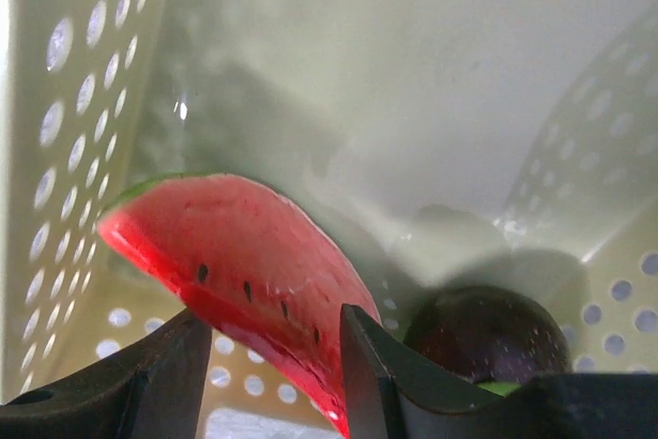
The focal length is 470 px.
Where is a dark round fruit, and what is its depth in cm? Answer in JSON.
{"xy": [483, 329], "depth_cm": 17.2}
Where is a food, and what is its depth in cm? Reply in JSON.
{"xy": [208, 230], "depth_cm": 13.0}
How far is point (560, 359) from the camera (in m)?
0.172
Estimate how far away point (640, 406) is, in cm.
3.3
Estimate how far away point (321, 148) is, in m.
0.163
